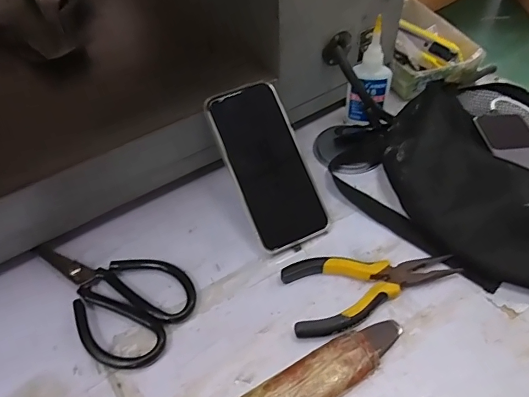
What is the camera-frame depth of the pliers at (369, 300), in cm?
38.6
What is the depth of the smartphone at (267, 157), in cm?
43.1
